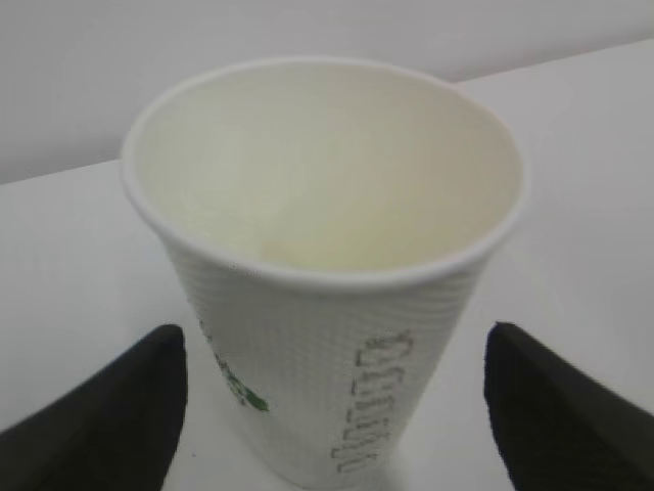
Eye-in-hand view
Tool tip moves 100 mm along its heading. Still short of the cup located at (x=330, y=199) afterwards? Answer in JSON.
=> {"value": false}
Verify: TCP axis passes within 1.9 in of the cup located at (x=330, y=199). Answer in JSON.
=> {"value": true}
